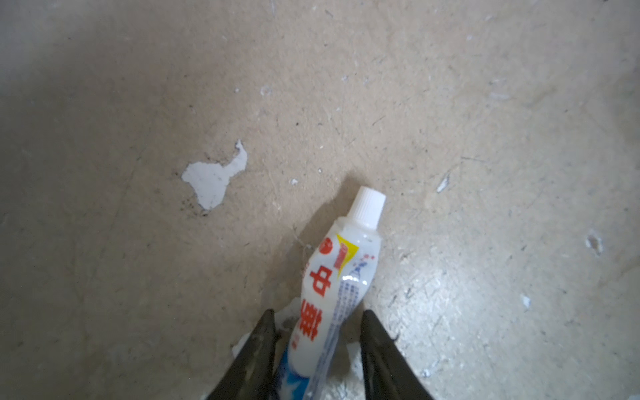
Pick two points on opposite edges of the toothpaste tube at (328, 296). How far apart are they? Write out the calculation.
True size ≈ 2.1 cm
Opposite edges: (301, 286), (356, 308)
Size in the image = √((356 − 301)² + (308 − 286)²) = 59 px
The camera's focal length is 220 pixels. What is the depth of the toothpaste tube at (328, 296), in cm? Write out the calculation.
Distance = focal length × true size ÷ size in the image = 220 × 2.1 ÷ 59 = 7.8 cm
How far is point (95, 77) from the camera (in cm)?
9.9
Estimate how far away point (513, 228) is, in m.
0.10
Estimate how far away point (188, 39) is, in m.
0.10
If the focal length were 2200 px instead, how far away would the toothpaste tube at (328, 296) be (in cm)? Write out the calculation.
Distance = focal length × true size ÷ size in the image = 2200 × 2.1 ÷ 59 = 78.3 cm
